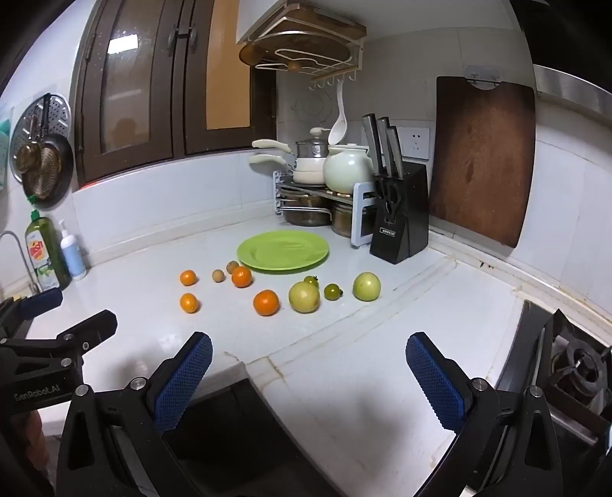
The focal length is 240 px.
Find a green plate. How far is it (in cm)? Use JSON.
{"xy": [283, 249], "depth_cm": 59.3}
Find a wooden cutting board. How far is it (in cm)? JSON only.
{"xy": [485, 130], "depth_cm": 36.1}
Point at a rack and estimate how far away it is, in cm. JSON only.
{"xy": [362, 199], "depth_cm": 53.5}
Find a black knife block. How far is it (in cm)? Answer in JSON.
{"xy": [400, 235], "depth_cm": 49.6}
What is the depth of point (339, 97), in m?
0.578
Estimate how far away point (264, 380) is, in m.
0.261
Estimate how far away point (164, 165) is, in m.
0.583
